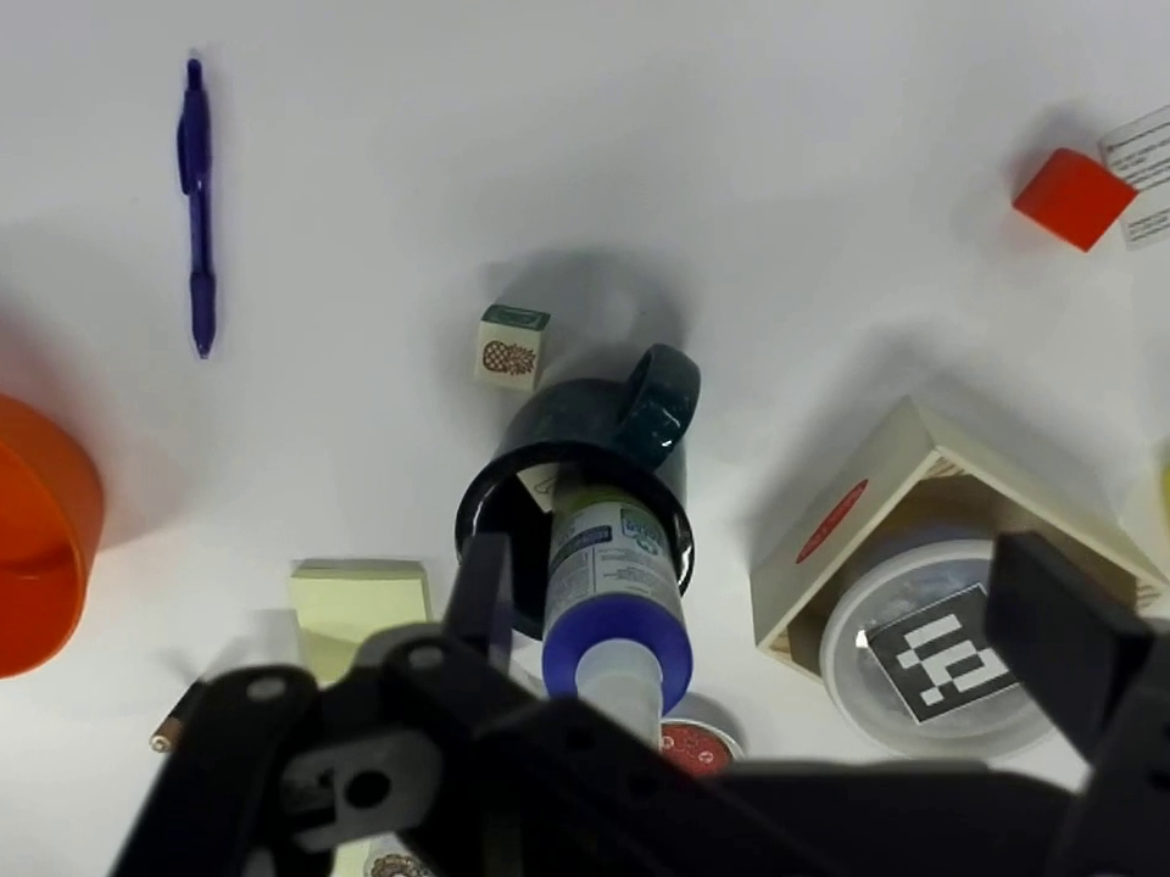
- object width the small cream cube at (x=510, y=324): 0.029 meters
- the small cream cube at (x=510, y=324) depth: 0.409 meters
